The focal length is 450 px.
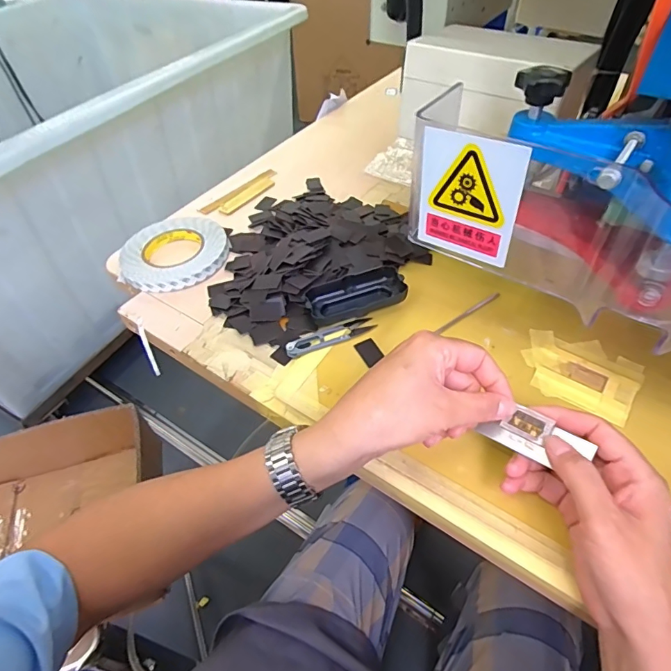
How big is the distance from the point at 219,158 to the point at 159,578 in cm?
144.8

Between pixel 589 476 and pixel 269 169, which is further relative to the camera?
pixel 269 169

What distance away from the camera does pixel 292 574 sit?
20.88 inches

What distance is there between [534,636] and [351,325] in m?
0.390

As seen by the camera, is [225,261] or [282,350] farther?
[225,261]

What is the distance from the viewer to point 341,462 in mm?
314

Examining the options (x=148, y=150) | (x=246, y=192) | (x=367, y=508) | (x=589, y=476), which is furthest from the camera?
(x=148, y=150)

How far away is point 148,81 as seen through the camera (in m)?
1.119

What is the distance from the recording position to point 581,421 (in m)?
0.337

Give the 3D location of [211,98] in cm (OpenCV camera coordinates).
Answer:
(-37.3, -71.1, 134.6)

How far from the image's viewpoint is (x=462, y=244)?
373 millimetres

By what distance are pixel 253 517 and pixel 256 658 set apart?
9.52 inches

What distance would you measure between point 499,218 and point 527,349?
18.6 centimetres

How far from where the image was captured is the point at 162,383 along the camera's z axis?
132.9cm

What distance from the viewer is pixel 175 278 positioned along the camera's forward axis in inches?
22.36

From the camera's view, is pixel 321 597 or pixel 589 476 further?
pixel 321 597

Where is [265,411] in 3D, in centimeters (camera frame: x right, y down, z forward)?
(-7.2, 7.8, 46.2)

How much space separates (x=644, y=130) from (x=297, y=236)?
1.196ft

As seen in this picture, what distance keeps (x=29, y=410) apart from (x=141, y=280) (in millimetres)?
832

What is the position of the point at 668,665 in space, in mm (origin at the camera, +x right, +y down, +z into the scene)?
(190, 189, 256)

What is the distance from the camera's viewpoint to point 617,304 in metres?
0.296

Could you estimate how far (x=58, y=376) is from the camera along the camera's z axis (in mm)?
1178

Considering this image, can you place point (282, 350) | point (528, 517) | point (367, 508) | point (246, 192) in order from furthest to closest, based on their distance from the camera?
point (246, 192) → point (367, 508) → point (282, 350) → point (528, 517)
